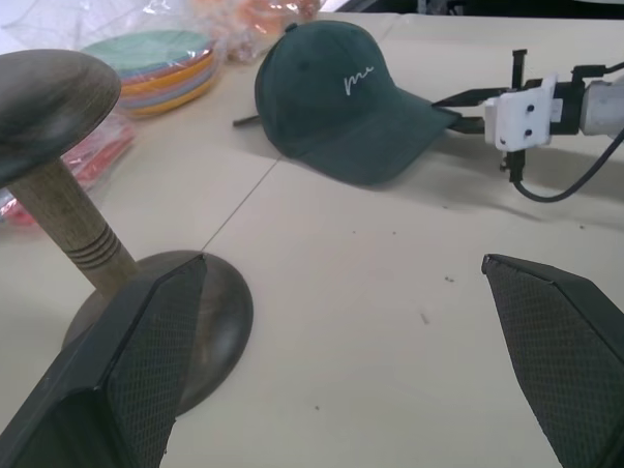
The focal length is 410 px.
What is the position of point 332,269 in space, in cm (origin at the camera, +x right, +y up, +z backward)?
(1.7, -3.0, -34.5)

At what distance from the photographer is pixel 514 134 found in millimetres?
330

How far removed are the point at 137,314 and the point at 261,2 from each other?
2.333 feet

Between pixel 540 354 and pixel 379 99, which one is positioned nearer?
pixel 540 354

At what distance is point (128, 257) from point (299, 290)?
0.433 ft

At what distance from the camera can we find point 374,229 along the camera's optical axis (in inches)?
14.59

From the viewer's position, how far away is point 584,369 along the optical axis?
6.8 cm

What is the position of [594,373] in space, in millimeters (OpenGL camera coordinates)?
(45, -22, -65)

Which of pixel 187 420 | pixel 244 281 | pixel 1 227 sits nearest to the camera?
pixel 187 420

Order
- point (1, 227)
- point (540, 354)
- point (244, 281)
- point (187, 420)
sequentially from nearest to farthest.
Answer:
1. point (540, 354)
2. point (187, 420)
3. point (244, 281)
4. point (1, 227)

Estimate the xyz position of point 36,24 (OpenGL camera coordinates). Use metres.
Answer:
(-0.416, 0.317, -0.610)

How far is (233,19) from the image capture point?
64.1 centimetres

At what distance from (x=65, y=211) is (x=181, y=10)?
0.596 m

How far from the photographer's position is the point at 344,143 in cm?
42.6

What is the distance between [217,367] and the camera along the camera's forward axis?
28.9 centimetres

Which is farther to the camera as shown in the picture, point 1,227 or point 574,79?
point 1,227

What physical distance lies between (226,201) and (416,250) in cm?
20.2

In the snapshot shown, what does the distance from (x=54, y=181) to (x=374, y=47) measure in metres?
0.346

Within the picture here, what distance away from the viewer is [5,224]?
0.452m

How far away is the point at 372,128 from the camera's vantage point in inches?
16.74

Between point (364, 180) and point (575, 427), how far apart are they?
1.140 feet

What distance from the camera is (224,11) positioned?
25.83 inches

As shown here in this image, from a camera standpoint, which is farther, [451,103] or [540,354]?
[451,103]
